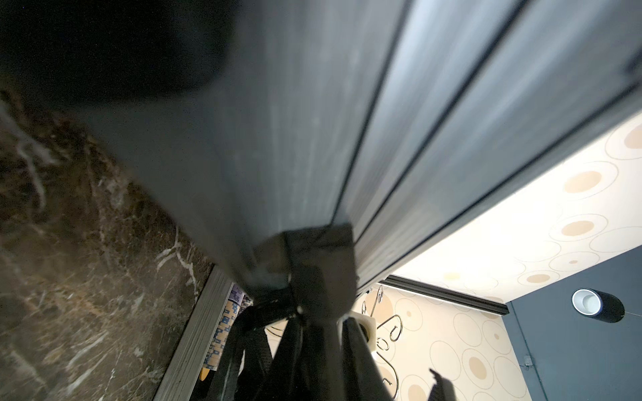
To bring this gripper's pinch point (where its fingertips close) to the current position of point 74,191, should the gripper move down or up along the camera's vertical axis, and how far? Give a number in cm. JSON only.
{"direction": "up", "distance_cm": 5.4}

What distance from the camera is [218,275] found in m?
0.289

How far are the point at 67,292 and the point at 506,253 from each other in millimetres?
867

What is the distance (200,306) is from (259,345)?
0.178m

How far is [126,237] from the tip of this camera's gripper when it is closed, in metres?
0.134

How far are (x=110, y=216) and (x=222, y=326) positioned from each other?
0.642ft

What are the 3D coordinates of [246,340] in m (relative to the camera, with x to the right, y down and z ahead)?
(-0.037, 0.067, 0.115)

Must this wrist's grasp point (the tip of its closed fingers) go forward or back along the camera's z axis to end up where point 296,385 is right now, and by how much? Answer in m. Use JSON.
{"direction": "back", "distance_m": 0.036}

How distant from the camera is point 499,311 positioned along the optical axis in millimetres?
823

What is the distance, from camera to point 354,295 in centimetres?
7.2

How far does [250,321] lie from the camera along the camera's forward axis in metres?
0.113

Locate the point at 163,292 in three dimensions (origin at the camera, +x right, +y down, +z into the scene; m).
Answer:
(-0.135, 0.075, 0.196)

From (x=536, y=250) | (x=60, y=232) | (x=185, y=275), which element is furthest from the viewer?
(x=536, y=250)

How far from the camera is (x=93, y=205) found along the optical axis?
0.115 meters

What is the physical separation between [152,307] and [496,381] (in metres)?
0.976

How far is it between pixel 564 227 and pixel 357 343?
0.763 metres

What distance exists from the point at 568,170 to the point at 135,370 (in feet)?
2.406

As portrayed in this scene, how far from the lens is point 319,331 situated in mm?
68

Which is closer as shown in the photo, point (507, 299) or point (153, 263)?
point (153, 263)

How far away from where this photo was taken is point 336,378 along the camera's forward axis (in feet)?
0.204

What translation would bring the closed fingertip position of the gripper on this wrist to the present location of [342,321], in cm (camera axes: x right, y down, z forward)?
(0.8, -1.2, -1.9)

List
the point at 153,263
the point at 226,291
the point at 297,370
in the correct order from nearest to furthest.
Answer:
the point at 297,370 → the point at 153,263 → the point at 226,291

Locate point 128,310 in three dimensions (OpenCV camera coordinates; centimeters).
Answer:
(-13.4, 7.3, 15.8)

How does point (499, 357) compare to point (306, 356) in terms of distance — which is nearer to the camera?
point (306, 356)

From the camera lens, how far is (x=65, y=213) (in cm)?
10.3

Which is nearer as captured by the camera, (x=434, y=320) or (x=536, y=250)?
(x=536, y=250)

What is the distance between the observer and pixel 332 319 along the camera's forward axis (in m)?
0.069
